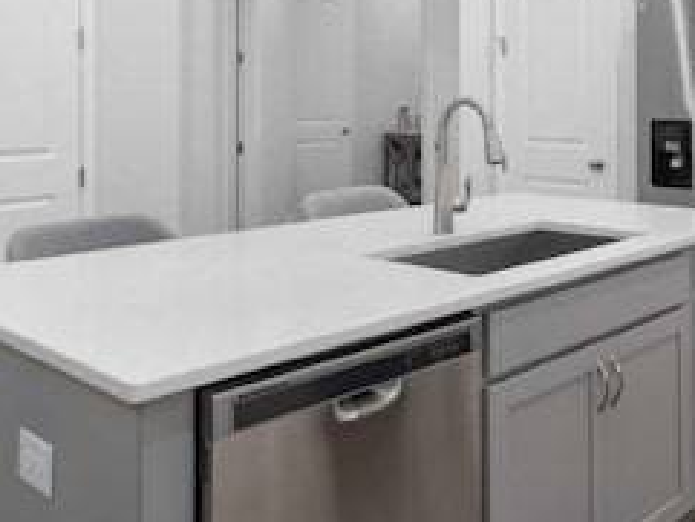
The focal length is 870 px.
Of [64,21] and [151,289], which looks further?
[64,21]

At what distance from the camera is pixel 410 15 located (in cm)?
842

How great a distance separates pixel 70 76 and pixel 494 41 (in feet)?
6.77

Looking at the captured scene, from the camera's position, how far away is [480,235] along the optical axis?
2.38 metres

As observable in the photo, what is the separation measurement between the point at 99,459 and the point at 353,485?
1.29 feet

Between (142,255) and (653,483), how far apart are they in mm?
1387

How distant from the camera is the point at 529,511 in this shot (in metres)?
1.88

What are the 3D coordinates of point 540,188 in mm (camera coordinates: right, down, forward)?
(1010, -375, 4419)

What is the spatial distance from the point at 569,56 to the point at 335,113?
3.87 meters

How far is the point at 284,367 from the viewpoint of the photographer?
4.69ft

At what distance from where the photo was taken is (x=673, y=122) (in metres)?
3.69

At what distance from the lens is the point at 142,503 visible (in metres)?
1.32

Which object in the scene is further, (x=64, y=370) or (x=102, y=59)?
(x=102, y=59)

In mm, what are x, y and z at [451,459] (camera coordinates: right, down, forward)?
(203, 361, 1674)

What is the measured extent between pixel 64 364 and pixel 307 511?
0.43 metres

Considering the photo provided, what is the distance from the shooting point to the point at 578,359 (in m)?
1.94

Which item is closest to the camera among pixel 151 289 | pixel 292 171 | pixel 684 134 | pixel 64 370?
pixel 64 370

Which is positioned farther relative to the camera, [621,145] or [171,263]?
[621,145]

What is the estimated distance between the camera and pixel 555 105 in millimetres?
4289

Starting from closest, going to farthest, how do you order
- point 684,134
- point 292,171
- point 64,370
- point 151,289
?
point 64,370 → point 151,289 → point 684,134 → point 292,171

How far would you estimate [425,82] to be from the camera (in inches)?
255

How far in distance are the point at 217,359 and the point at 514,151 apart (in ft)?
11.3

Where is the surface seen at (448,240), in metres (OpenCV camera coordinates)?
(0.27, -0.06, 2.31)
